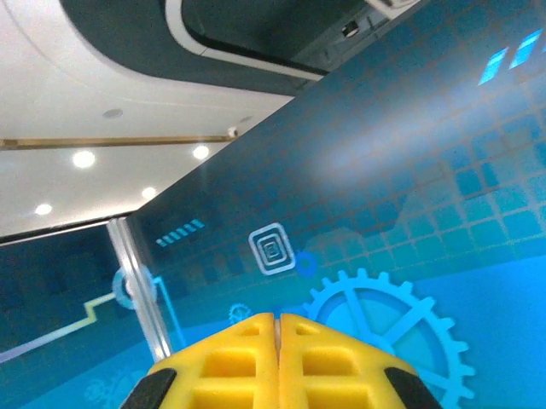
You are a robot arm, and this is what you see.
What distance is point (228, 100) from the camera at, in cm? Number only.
298.4
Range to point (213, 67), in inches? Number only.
106.0
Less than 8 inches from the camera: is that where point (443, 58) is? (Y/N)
N
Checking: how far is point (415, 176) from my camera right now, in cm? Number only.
46.2
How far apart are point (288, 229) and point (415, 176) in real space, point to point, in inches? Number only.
9.5
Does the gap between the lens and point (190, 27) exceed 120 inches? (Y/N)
N
